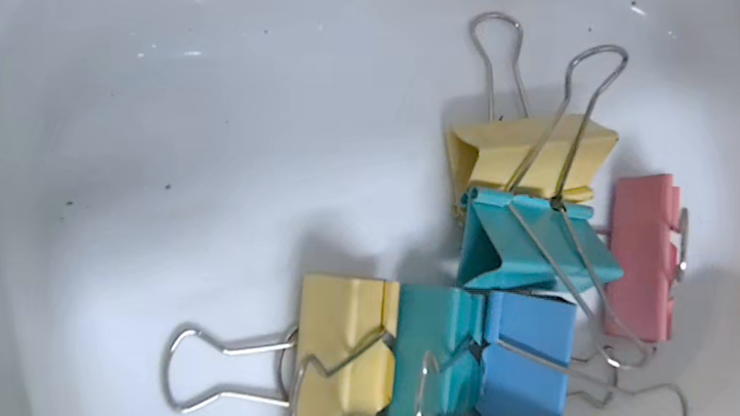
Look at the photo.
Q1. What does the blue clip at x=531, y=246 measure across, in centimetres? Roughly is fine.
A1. The span of the blue clip at x=531, y=246 from edge to edge is 3 cm.

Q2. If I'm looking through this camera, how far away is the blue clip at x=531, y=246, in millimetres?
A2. The blue clip at x=531, y=246 is at a depth of 198 mm.

